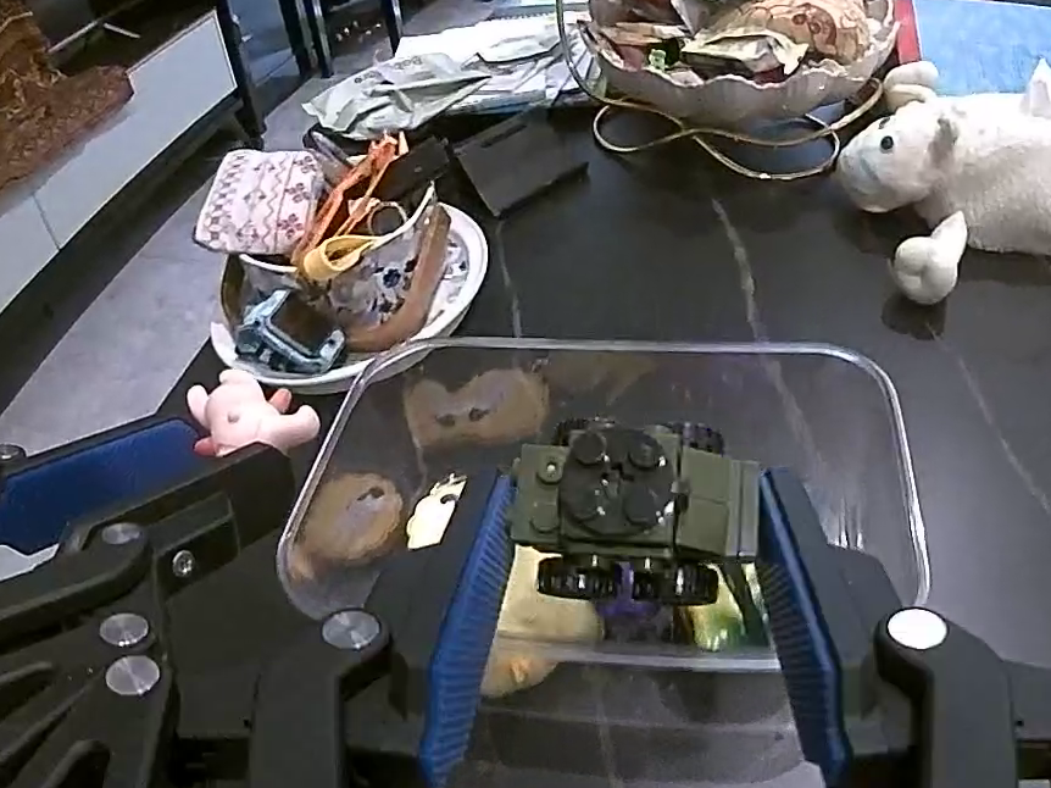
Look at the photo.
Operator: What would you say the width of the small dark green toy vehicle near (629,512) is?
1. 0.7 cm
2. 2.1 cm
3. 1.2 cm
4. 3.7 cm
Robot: 4.
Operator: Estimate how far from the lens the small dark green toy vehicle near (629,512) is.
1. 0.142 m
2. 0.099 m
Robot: 2.
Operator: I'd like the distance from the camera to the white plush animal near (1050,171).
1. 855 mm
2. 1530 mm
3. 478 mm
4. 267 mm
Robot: 3.
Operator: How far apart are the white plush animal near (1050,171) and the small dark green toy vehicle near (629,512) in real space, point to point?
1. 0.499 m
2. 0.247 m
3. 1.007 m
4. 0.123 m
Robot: 1.
